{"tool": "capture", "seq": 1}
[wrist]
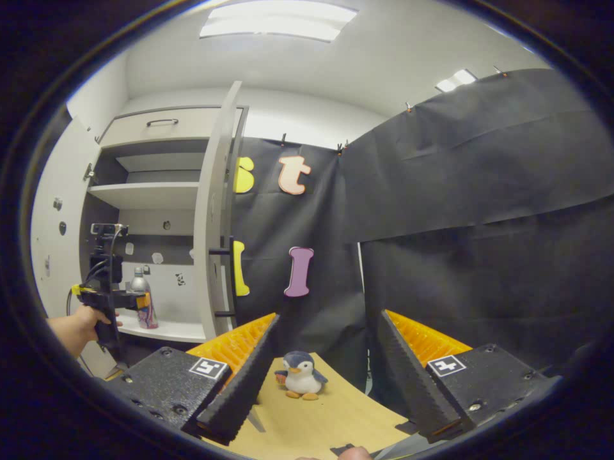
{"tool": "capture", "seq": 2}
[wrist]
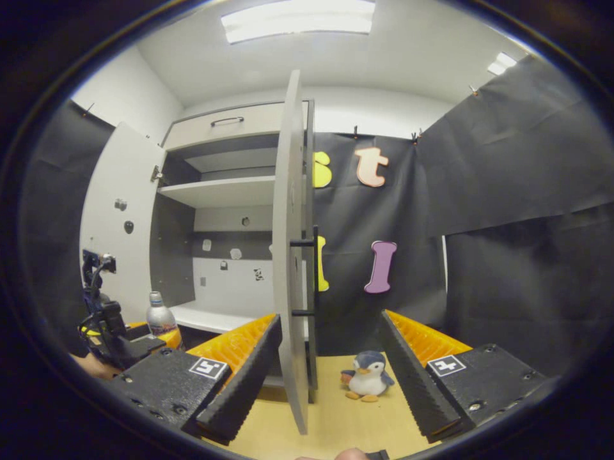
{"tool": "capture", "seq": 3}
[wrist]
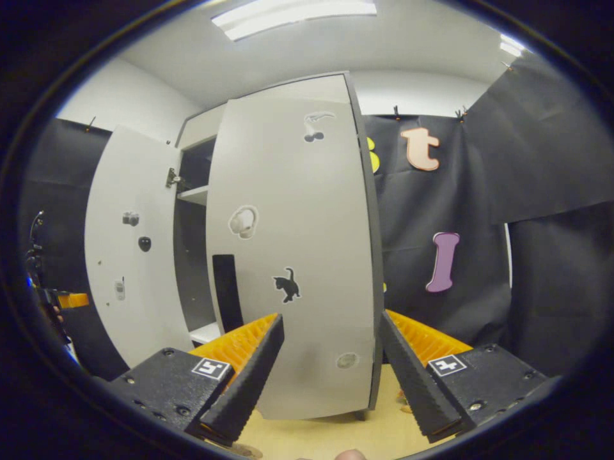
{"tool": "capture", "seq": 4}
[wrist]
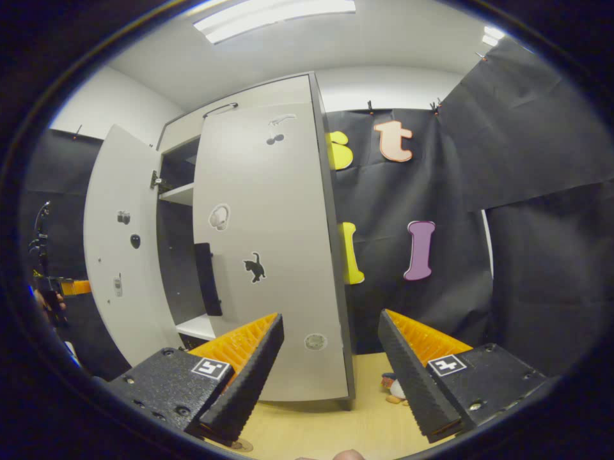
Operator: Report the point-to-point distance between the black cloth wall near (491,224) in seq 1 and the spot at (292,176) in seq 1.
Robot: 1.057 m
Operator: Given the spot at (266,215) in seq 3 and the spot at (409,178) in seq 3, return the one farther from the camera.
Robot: The spot at (409,178) in seq 3
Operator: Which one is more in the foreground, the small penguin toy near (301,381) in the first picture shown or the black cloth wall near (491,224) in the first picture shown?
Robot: The black cloth wall
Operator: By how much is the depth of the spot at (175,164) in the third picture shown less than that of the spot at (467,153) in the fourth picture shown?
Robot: 0.217 m
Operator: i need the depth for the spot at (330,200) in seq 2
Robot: 1.086 m
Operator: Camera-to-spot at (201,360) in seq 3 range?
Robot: 0.069 m
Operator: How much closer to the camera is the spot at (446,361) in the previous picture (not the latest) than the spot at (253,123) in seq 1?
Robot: 1.183 m
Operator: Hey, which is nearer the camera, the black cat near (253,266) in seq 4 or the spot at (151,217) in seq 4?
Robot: The black cat near (253,266) in seq 4
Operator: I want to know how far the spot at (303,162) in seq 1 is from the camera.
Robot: 1.232 m
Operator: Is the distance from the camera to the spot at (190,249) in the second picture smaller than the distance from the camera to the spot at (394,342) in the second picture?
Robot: No
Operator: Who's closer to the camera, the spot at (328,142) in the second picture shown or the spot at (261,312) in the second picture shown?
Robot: The spot at (261,312) in the second picture shown
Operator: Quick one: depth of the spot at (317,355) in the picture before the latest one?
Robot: 0.310 m
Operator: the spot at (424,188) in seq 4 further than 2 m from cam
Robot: No
